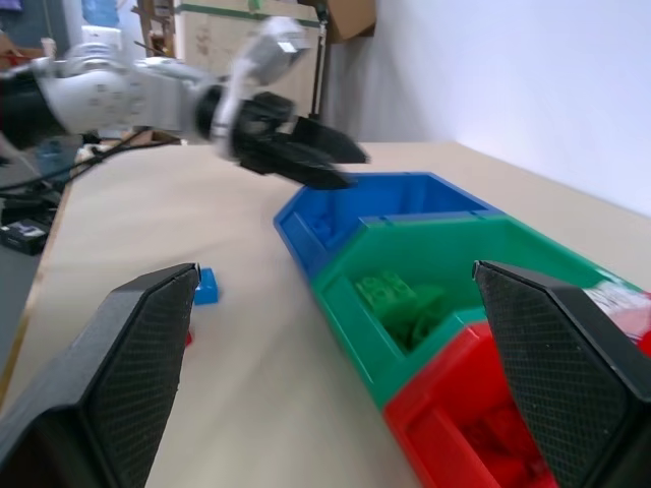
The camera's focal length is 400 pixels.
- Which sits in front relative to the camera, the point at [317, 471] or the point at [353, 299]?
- the point at [317, 471]
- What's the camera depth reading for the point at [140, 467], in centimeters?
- 6.8 centimetres
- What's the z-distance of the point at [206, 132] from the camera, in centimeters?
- 33.0 centimetres
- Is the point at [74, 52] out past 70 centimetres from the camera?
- no
